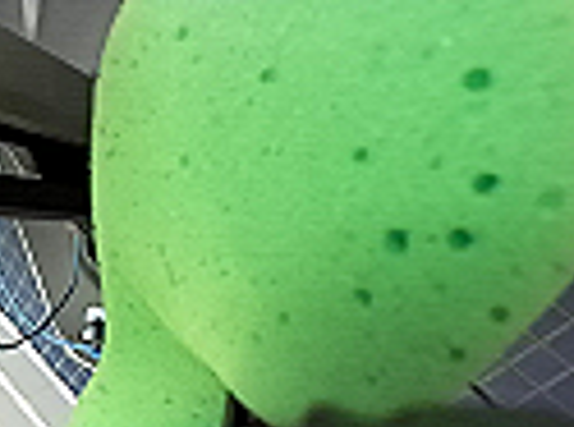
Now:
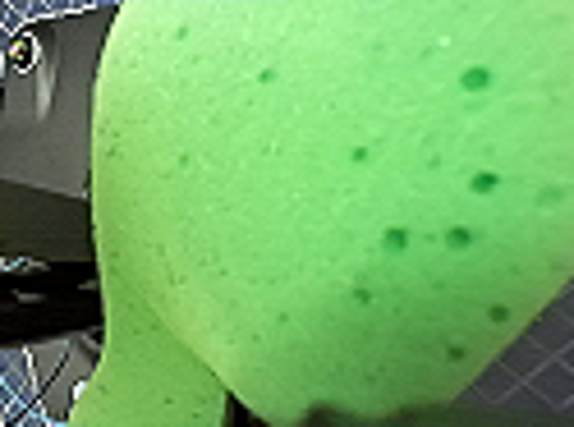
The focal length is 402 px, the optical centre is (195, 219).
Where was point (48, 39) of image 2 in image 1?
out of view
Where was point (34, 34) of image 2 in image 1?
out of view
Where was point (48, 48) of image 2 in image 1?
out of view
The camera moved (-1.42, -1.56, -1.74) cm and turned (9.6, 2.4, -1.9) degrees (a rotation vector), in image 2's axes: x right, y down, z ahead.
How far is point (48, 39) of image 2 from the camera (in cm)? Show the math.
Same point in image 1: out of view, so can't triangulate
Depth by eye ≈ 54.2 cm
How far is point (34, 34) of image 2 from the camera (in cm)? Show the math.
Same point in image 1: out of view, so can't triangulate
Depth by eye ≈ 54.1 cm
